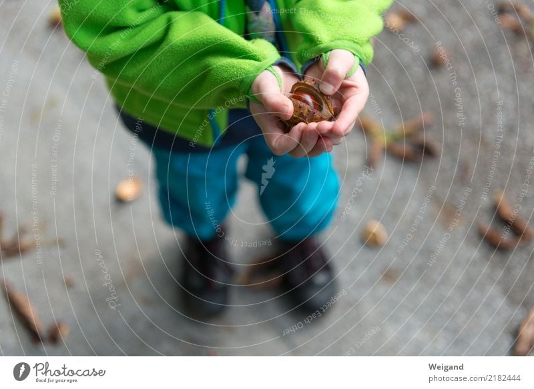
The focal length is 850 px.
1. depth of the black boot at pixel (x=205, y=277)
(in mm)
Somewhere near 1192 mm.
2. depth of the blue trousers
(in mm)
Somewhere near 1063 mm.
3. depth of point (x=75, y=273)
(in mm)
Somewhere near 1203 mm.
